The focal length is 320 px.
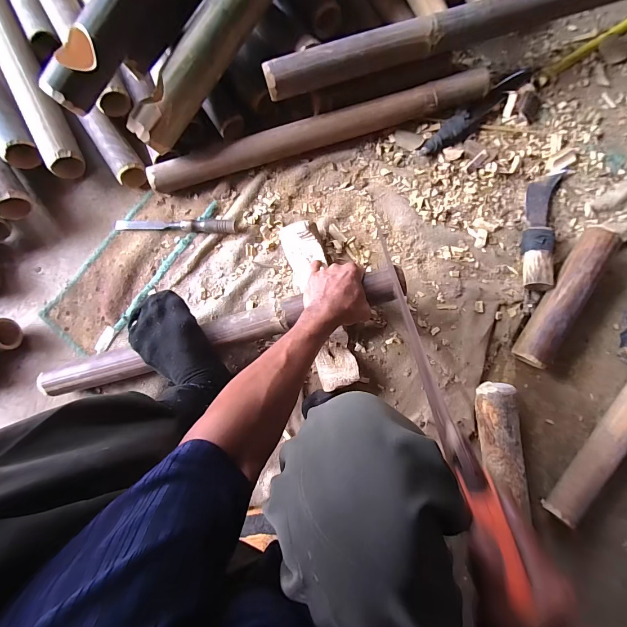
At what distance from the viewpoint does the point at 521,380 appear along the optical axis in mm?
582

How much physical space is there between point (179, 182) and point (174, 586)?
61.3cm

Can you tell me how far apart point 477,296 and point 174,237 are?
1.945 feet

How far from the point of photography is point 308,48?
527 mm

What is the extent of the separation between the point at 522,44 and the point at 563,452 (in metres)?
0.79

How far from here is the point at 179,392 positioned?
0.41 metres

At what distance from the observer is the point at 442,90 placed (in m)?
0.57

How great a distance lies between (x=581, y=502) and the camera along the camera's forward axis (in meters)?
0.50

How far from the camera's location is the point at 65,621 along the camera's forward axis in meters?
0.15

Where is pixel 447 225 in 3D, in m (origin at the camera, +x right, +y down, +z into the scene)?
(0.255, -0.168, 0.601)

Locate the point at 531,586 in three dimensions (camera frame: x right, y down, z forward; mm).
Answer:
(178, 223, 258)

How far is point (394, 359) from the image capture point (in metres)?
0.59

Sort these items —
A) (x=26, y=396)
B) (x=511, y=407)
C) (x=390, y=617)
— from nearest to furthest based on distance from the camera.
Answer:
(x=390, y=617) < (x=511, y=407) < (x=26, y=396)

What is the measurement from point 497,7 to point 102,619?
0.85 meters

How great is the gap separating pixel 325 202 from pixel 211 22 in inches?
12.60

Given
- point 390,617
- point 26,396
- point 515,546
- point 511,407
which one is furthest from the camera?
point 26,396

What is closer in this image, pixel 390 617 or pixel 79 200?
pixel 390 617

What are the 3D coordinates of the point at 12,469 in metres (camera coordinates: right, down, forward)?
(-0.211, 0.109, 0.221)

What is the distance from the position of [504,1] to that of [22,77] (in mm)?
852

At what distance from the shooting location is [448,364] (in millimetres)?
579

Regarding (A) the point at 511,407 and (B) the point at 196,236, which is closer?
(A) the point at 511,407

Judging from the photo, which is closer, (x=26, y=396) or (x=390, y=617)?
(x=390, y=617)

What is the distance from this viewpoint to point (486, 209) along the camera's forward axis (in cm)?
60.3
